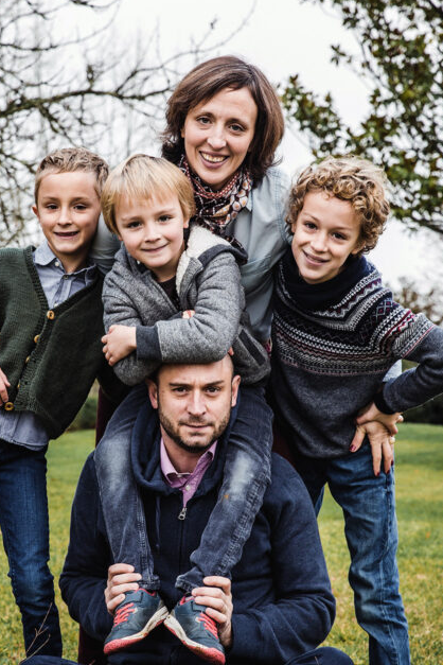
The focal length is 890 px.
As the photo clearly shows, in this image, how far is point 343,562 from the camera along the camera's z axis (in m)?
8.83

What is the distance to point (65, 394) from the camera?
343cm

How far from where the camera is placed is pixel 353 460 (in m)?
3.51

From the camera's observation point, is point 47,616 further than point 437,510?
No

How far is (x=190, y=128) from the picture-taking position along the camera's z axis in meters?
3.23

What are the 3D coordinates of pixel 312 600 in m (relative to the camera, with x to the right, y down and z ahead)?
(0.31, 0.91, 3.02)

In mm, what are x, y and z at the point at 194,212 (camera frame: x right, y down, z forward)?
(-99, -434, 3236)

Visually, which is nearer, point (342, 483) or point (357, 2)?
point (342, 483)

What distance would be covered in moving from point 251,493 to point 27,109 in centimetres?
664

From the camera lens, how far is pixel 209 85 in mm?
3230

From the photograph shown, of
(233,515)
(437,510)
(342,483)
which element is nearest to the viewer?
(233,515)

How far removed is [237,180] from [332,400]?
90 centimetres

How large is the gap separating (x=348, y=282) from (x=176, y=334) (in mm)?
700

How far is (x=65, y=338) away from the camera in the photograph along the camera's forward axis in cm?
340

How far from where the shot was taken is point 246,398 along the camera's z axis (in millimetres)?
3287

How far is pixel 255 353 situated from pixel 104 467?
0.68 metres

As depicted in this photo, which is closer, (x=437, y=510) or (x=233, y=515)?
(x=233, y=515)

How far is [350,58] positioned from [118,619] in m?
11.1

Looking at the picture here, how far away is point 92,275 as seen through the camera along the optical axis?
11.5ft

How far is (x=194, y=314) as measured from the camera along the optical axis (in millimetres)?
2972

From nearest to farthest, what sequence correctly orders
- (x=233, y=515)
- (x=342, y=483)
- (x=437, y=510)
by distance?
(x=233, y=515), (x=342, y=483), (x=437, y=510)

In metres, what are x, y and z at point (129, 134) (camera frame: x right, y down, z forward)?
(-1.46, -3.16, 14.22)

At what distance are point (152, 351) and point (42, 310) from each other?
69cm
